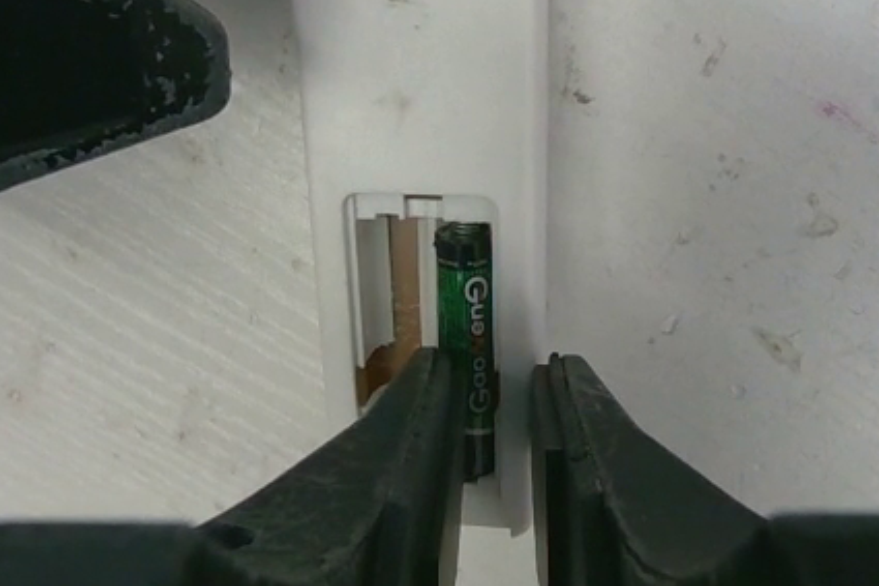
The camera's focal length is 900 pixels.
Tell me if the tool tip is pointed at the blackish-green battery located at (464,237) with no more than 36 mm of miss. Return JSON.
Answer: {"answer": true}
